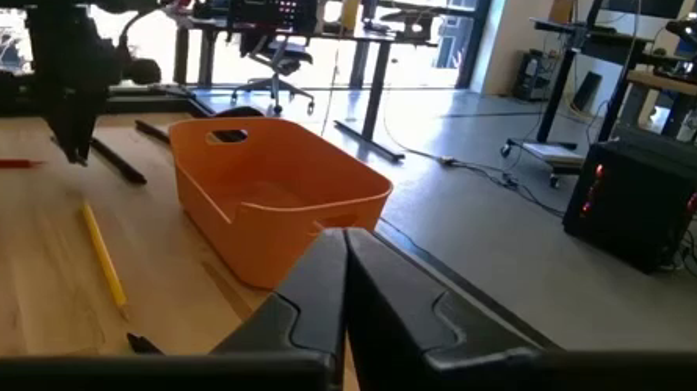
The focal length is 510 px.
- proximity winner pixel (x=694, y=194) vs pixel (x=522, y=368): pixel (x=522, y=368)
- Distance (pixel (x=658, y=2), pixel (x=420, y=52)): 8 feet
- pixel (x=575, y=136) range from camera: 14 feet
- measured distance pixel (x=678, y=213) to pixel (x=522, y=368): 9 feet
